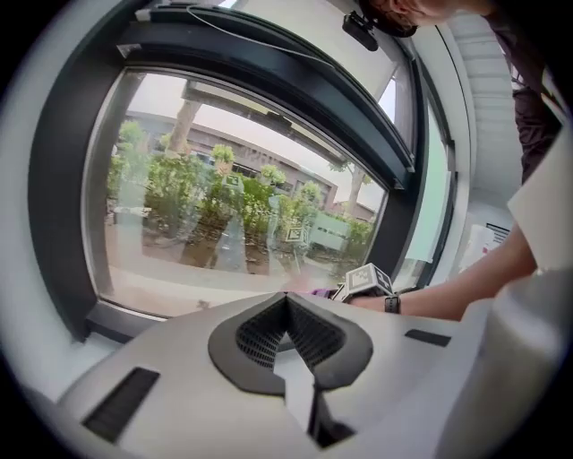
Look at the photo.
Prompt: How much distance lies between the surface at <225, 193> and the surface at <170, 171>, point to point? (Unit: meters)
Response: Roughly 0.126 m

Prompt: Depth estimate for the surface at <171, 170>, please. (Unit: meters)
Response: Roughly 0.216 m

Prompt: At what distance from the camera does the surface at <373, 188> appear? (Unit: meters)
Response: Roughly 0.420 m

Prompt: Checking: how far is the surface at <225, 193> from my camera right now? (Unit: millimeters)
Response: Roughly 270 mm

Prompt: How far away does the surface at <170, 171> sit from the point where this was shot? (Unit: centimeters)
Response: Roughly 21.6 cm

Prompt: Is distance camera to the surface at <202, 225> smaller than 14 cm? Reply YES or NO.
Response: NO

